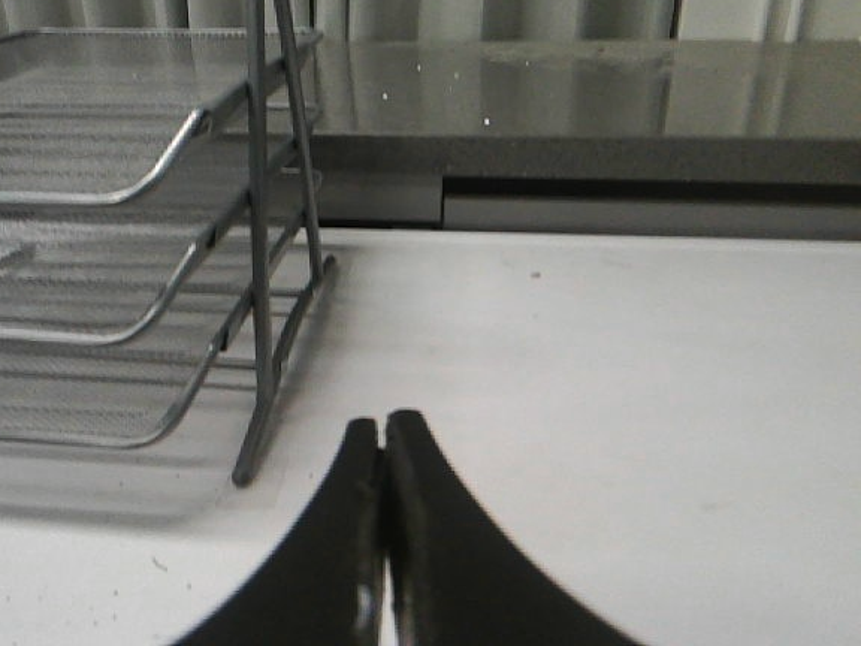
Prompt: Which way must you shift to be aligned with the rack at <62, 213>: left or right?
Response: left

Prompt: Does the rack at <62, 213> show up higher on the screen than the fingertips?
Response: yes

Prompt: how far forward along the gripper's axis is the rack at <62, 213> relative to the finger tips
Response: 21.3 cm

